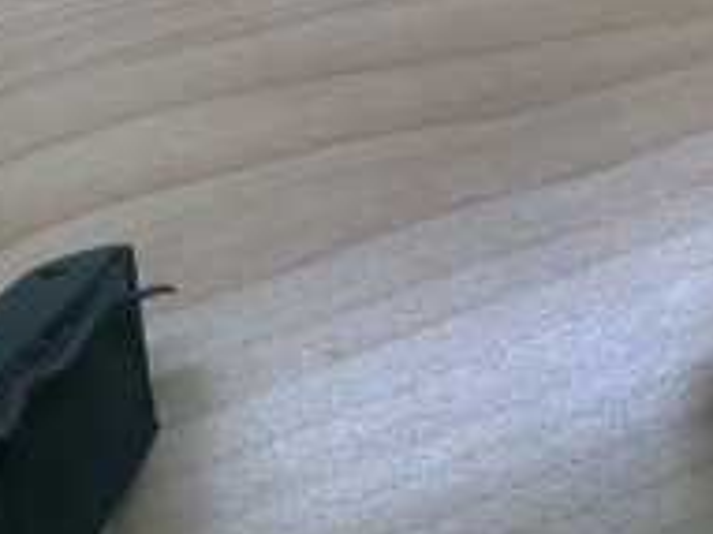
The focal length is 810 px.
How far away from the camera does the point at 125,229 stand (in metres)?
0.12

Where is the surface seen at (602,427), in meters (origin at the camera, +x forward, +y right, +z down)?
(0.100, 0.031, 0.020)

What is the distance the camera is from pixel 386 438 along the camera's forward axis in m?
0.10

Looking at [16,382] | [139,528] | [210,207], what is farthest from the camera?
[210,207]

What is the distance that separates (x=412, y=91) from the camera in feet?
0.41

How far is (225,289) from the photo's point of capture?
0.11 m

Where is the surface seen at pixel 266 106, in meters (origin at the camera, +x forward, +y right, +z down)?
(0.126, -0.013, -0.024)

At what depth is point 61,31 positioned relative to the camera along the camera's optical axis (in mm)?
134

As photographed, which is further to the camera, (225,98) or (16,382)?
(225,98)

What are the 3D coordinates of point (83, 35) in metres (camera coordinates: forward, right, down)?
(0.134, -0.043, -0.037)

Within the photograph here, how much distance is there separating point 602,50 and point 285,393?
0.07 meters

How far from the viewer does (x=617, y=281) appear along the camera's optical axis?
0.359ft

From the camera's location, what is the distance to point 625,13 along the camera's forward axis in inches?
5.20

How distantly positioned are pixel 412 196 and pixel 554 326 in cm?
2.8

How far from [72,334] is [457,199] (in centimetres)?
5.9

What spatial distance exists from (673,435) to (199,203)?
0.07m

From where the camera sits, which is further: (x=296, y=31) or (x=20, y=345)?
(x=296, y=31)

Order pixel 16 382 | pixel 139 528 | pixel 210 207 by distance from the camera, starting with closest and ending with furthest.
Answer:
pixel 16 382, pixel 139 528, pixel 210 207

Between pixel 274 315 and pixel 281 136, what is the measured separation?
0.097ft

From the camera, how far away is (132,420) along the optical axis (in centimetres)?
8.8

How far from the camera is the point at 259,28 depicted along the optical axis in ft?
0.44

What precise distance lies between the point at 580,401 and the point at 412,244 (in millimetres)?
31

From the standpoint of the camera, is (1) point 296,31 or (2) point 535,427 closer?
(2) point 535,427
